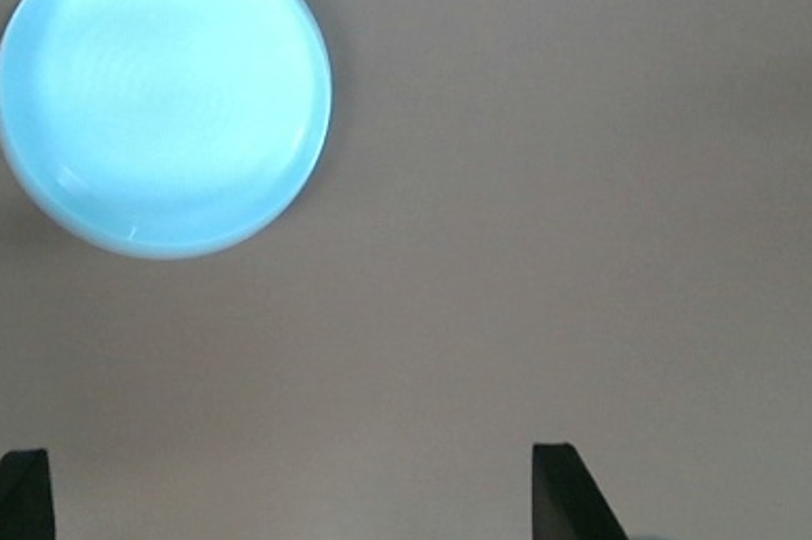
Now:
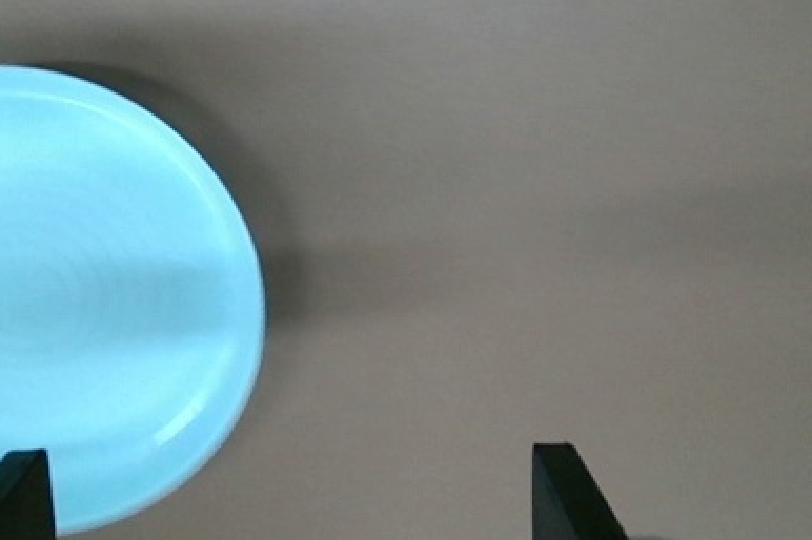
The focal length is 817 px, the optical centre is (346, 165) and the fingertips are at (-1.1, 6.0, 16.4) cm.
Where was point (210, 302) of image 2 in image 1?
[294, 114]
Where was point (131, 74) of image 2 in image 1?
out of view
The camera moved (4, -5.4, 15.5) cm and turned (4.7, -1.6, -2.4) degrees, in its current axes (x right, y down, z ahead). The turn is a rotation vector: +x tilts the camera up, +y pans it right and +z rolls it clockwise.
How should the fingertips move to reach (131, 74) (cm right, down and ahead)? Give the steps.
In image 1: out of view, so can't triangulate
Depth by eye ≈ 30.5 cm
Right of the camera = (x − centre x) × depth ÷ focal length = (131 − 346) × 30.5 ÷ 817 = -8.0 cm
Down from the camera = (y − centre y) × depth ÷ focal length = (74 − 165) × 30.5 ÷ 817 = -3.4 cm
Offset = (right, down, depth) − fingertips = (-8.0, -3.4, 30.5) − (-1.1, 6.0, 16.4) = (-6.9, -9.4, 14.1) cm
Between the fingers? no
